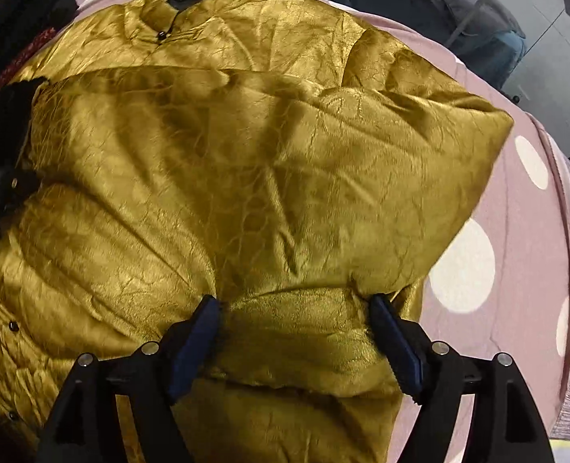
| the surface at (391, 216) depth | 9.9 cm. |
| camera depth of the surface at (264, 297) | 10.6 cm. |
| distance camera to the surface at (403, 381) | 6.9 cm. |
| estimated depth of the surface at (224, 168) | 10.9 cm. |
